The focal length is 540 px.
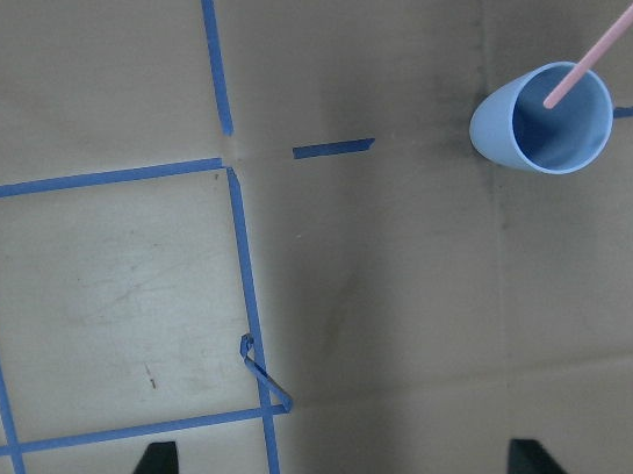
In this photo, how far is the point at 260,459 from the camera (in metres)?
0.52

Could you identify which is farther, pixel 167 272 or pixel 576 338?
pixel 576 338

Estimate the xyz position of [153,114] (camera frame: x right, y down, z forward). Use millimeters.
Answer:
(-141, -106, 465)

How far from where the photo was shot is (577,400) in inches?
21.33

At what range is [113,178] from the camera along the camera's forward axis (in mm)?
469

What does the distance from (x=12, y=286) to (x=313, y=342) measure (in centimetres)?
27.7

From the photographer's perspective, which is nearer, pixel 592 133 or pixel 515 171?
pixel 592 133

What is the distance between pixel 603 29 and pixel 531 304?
259 mm

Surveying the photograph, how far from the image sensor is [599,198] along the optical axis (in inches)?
20.20

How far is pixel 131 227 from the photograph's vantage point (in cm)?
47.7

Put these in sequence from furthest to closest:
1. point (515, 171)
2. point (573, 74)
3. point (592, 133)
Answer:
point (515, 171) > point (592, 133) > point (573, 74)

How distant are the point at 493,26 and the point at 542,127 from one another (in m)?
0.10

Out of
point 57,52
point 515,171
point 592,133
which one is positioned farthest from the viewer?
point 515,171

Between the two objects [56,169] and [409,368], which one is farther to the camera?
[409,368]

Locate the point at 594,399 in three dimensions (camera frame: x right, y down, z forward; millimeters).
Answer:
(280, 164, 543)

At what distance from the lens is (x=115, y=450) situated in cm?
50.5

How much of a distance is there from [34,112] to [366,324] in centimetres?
34.9

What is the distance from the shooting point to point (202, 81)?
464mm

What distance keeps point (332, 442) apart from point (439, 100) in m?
0.34

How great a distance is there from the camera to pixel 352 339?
511 mm

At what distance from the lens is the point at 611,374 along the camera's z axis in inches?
21.30

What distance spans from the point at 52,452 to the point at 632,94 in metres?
0.64

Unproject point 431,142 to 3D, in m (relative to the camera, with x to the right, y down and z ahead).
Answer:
(0.104, -0.086, 0.491)
